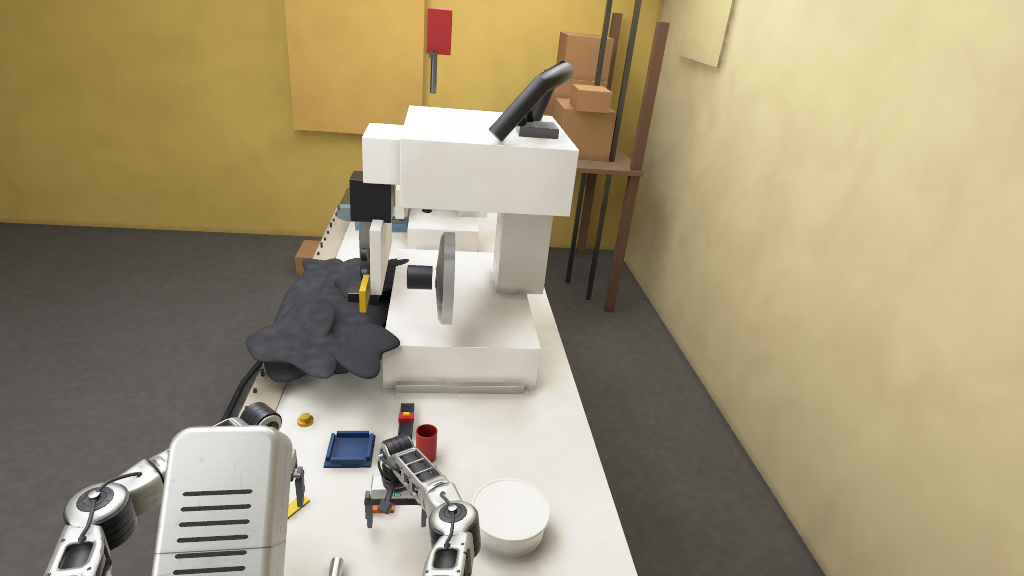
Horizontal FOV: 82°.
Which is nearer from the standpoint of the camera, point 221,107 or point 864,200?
point 864,200

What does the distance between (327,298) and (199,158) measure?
293.9cm

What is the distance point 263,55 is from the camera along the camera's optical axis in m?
4.062

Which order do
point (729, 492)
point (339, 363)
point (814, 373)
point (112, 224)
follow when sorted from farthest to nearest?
point (112, 224)
point (729, 492)
point (814, 373)
point (339, 363)

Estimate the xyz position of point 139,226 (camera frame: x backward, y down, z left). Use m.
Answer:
(-4.515, -0.467, 2.829)

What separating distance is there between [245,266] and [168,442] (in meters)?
1.787

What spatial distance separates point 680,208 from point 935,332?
6.711 ft

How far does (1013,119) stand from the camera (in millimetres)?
1595

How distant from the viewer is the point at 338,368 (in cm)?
175.7

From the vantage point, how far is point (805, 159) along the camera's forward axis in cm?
249.1

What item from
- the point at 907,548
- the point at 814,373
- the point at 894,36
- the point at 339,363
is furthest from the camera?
the point at 814,373

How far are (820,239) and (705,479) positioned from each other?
115.8cm

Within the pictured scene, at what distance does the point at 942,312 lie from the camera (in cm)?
179.5

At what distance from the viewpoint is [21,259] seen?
3924 millimetres

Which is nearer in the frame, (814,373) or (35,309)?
(814,373)

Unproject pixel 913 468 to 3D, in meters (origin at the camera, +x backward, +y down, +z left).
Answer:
(-1.882, 0.571, -1.271)

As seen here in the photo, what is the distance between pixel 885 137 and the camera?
2.049 metres

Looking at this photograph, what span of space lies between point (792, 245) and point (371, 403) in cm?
188.3

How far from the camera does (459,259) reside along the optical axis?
236.8 cm

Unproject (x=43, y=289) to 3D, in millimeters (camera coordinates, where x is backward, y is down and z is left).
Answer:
(-3614, 9, 2848)

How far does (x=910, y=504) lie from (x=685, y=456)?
1025mm

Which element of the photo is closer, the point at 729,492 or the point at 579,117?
the point at 729,492

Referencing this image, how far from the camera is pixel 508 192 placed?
5.642 feet
